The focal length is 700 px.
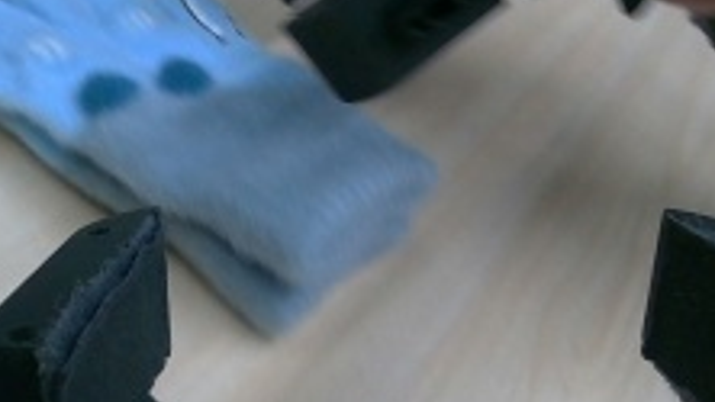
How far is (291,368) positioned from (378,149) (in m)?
0.06

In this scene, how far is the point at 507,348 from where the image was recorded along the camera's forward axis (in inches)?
7.49

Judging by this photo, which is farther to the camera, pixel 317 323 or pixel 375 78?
pixel 317 323

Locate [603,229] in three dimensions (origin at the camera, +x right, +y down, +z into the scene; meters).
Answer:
(0.084, 0.010, 0.239)

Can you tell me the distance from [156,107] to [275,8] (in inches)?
3.98

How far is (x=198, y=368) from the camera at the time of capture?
0.504ft

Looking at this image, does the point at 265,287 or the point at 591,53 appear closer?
the point at 265,287

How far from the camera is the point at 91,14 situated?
19.4 cm

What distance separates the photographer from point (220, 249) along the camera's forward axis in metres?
0.16

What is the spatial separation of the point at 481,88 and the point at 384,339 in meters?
0.12

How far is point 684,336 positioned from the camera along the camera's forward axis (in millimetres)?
93

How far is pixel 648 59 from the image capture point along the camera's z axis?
13.16 inches

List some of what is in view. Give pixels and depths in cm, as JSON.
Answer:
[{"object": "glove", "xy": [198, 146], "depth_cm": 16.0}]

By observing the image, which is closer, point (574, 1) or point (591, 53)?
point (591, 53)

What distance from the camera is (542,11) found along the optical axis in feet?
1.06

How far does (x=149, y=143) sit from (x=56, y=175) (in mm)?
32

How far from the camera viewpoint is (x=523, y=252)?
0.712 feet

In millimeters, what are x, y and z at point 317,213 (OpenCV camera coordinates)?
(-9, 3, 157)
